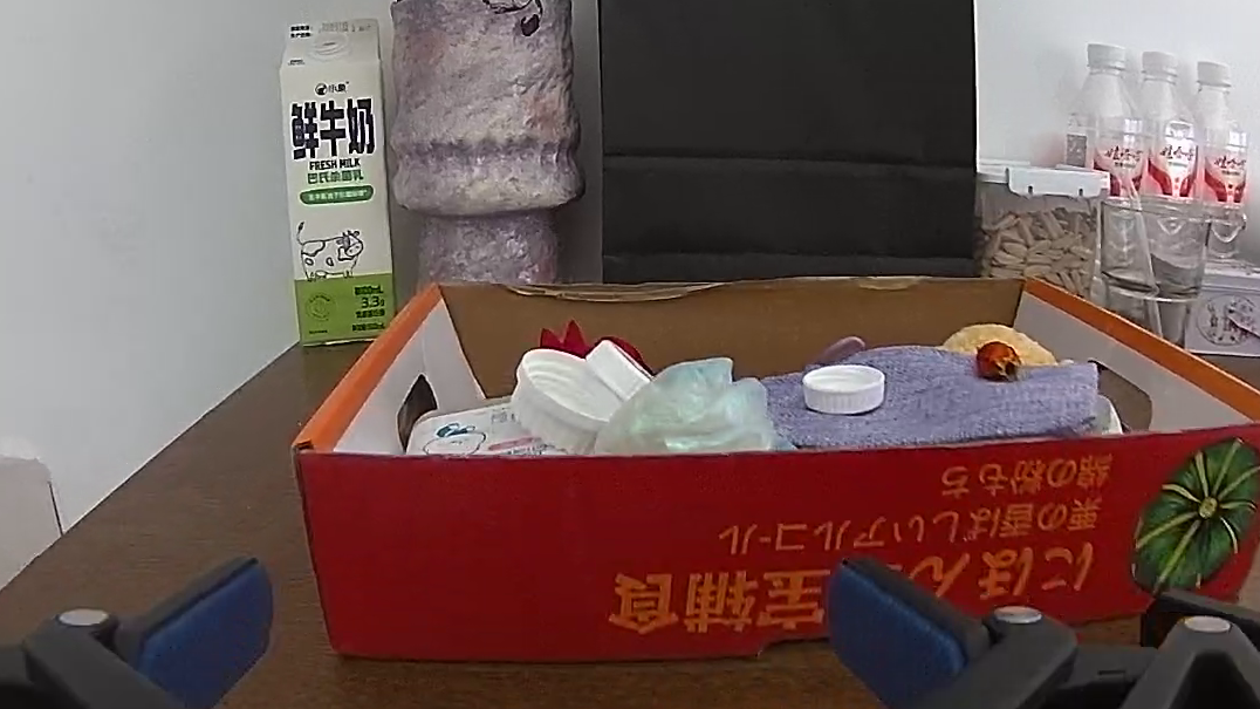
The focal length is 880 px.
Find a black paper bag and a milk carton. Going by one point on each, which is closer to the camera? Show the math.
Black paper bag: at (782, 26), depth ≈ 52.7 cm
Milk carton: at (334, 175), depth ≈ 58.7 cm
Compare the depths: 52.7 < 58.7
Closer to the camera: black paper bag
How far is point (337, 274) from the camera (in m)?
0.605
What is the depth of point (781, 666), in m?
0.242
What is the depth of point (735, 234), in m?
0.558
